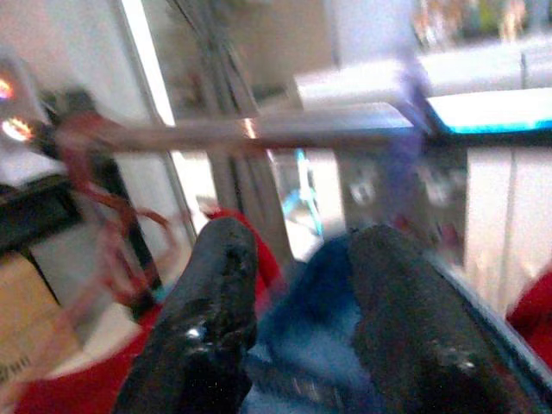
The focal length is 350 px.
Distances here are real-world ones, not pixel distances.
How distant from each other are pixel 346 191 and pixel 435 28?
52.2 centimetres

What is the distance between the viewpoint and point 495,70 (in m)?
0.51

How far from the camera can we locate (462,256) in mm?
687

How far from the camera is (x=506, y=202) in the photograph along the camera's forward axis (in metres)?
0.58

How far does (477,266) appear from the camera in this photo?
64.2 cm

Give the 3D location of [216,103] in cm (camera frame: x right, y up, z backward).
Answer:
(-19.8, 33.3, -117.7)

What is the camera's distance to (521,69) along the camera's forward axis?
490mm

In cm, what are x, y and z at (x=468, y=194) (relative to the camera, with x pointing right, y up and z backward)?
(34.2, 1.3, -60.7)

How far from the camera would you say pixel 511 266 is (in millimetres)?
609

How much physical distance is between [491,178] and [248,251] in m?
0.62

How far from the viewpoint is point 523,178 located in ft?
1.79

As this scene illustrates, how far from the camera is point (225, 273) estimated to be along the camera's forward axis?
72 millimetres

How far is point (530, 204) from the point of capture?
558 millimetres

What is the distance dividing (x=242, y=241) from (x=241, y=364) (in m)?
0.03

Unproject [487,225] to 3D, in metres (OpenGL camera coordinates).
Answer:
(0.377, -0.042, -0.608)
